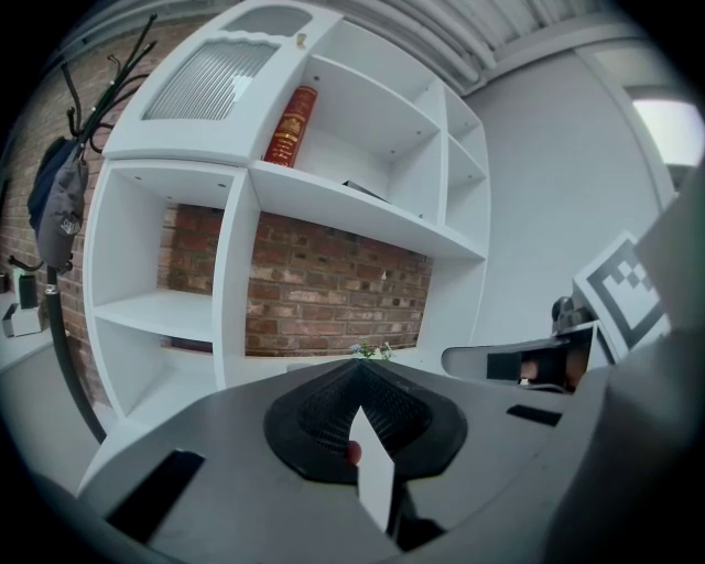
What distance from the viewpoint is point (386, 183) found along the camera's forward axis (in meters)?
0.56

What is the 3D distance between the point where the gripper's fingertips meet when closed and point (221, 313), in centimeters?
21.3

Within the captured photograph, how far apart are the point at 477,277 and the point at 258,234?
0.74 metres

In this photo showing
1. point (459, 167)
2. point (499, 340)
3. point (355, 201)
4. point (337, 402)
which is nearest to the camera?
point (337, 402)

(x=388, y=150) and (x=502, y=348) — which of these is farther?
(x=388, y=150)

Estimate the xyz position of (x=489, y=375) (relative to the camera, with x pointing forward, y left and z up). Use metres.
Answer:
(0.091, -0.098, -0.069)

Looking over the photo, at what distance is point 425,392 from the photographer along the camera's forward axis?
0.06m

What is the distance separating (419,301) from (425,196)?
0.52 meters

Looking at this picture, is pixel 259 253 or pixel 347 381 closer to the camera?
pixel 347 381

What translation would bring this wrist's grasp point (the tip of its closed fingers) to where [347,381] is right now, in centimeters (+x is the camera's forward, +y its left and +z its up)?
(-2.0, 1.2, -0.7)

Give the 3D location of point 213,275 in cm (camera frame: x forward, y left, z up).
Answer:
(41.4, 42.8, 1.3)

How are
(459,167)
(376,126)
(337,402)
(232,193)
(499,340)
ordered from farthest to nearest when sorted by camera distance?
(499,340), (459,167), (376,126), (232,193), (337,402)

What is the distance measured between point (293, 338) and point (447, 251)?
1.990 feet

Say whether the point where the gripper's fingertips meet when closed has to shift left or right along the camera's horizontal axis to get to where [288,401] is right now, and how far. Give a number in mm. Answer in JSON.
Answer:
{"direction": "left", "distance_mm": 35}

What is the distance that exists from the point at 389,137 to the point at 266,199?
16.74 inches

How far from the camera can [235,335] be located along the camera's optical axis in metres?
0.28

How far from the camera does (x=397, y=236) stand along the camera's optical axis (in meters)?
0.47

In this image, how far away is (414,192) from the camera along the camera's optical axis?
43.3cm

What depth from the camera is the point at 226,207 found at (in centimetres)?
18.2

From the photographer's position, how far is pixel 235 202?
186 millimetres

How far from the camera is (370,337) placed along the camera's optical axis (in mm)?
680

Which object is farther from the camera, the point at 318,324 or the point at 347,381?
the point at 318,324

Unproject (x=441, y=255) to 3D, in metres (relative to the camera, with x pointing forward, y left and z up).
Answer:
(0.595, -0.333, 0.098)

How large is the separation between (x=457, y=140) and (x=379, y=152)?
444 millimetres

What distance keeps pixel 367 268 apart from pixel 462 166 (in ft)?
1.70

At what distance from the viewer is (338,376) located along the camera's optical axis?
0.273 feet

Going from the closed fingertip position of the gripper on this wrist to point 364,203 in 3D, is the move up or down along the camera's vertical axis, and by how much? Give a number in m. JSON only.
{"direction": "up", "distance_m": 0.190}
